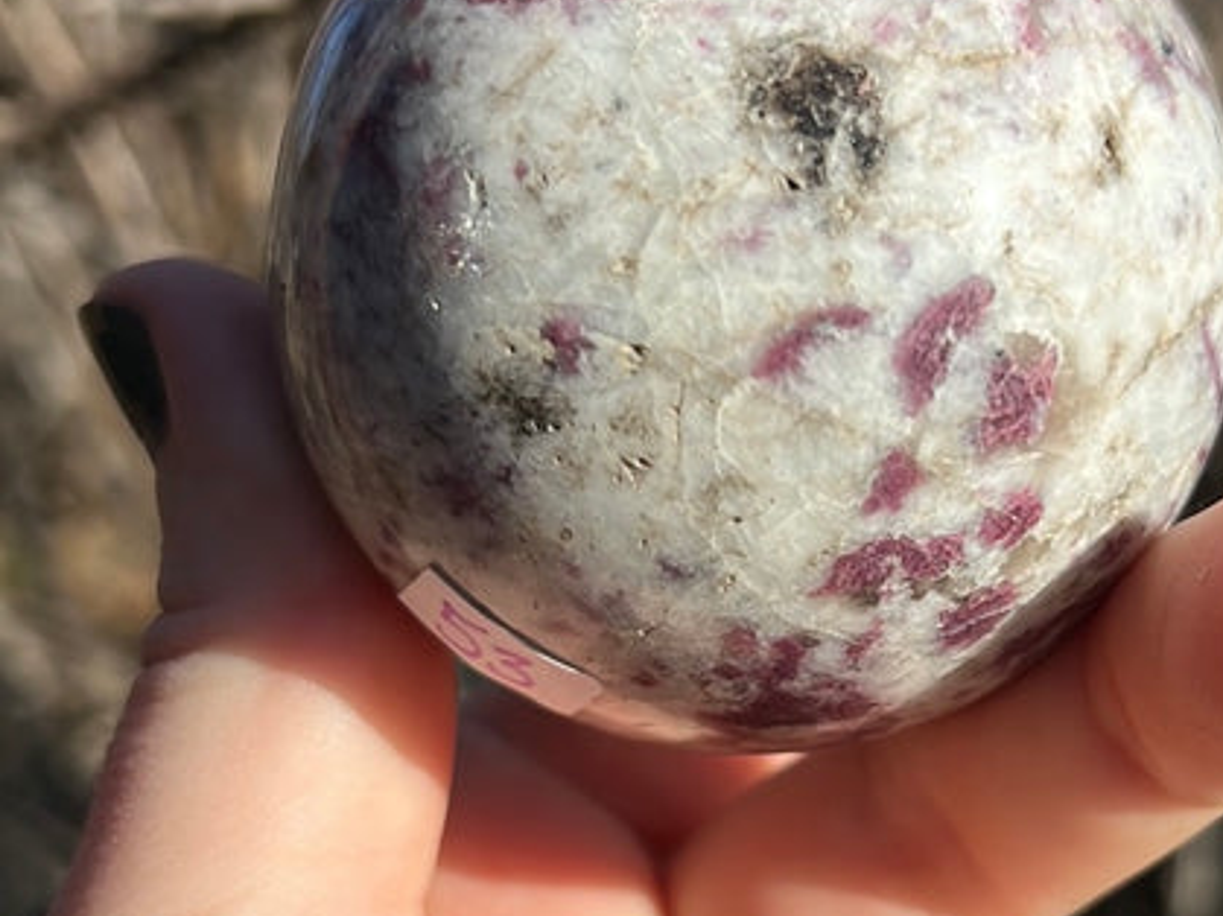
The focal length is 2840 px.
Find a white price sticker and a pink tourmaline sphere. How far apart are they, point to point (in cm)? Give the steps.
White price sticker: pixel (497, 646), depth ≈ 19.5 cm
Pink tourmaline sphere: pixel (751, 258), depth ≈ 17.9 cm
Gap in the image plane ≈ 3.2 cm
Depth gap = 19.5 − 17.9 = 1.6 cm
Total distance = √(gap in the image plane² + depth gap²) = √(3.2² + 1.6²) = 3.6 cm
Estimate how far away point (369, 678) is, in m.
0.209
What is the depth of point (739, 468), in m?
0.182
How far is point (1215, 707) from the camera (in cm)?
19.7
